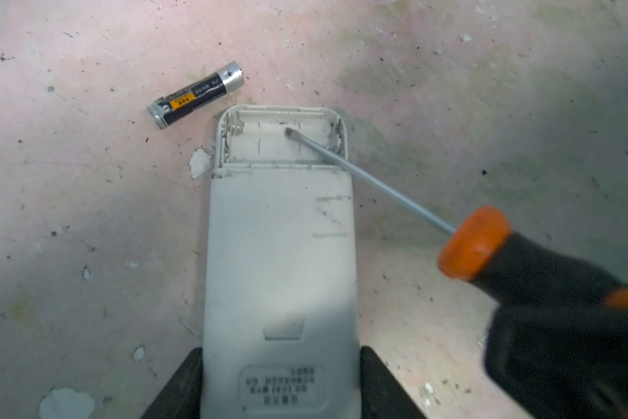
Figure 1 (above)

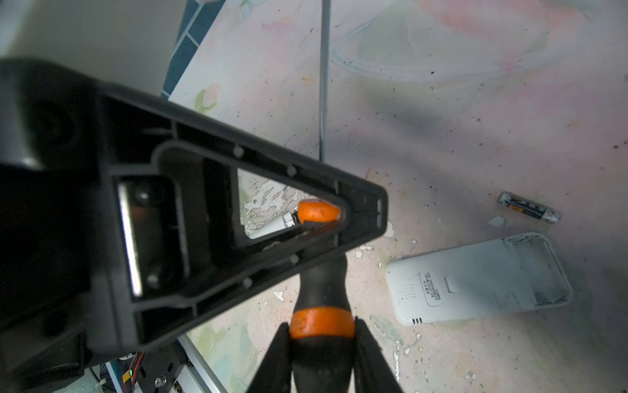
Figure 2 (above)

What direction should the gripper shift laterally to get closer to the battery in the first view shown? Left.
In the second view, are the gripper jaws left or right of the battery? Left.
